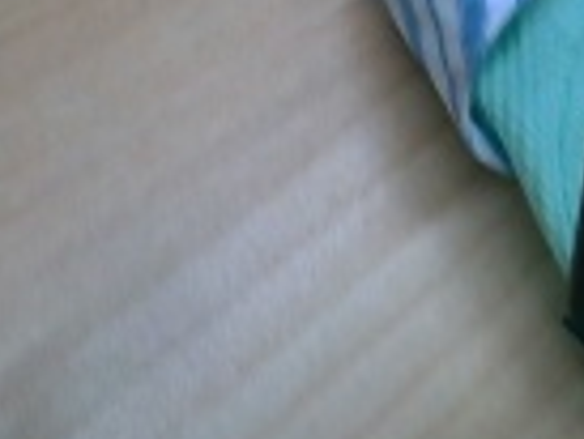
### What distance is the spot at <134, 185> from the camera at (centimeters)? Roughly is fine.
That's 16 centimeters.

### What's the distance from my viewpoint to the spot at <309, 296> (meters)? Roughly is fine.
Depth: 0.16 meters.

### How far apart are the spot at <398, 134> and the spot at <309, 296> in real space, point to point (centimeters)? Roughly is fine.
It's about 4 centimeters.

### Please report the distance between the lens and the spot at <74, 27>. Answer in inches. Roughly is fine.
7 inches, roughly.

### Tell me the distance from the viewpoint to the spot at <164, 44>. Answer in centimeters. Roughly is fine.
Looks like 17 centimeters.

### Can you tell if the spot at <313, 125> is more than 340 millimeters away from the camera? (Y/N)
N.

